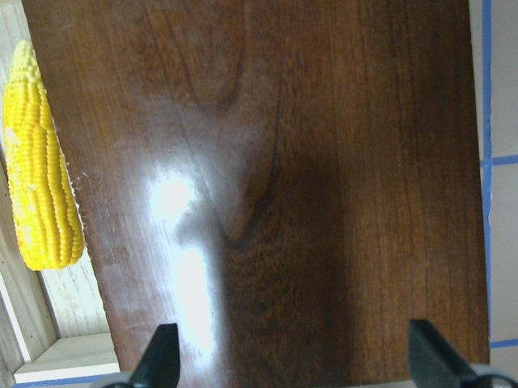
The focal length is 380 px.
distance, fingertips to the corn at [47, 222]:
0.229m
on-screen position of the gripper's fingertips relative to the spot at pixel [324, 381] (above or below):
above
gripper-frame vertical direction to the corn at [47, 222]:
up
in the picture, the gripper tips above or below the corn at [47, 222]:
below
